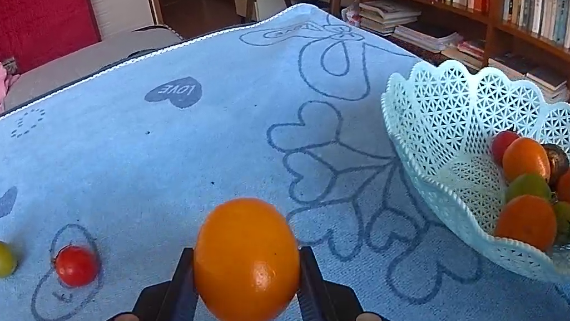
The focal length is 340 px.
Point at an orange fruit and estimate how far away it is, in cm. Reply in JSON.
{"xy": [245, 250], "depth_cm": 10.1}
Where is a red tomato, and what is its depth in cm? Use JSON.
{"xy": [75, 263], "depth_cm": 18.7}
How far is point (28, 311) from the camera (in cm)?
17.9
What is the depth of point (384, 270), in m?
0.179
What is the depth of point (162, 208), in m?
0.239
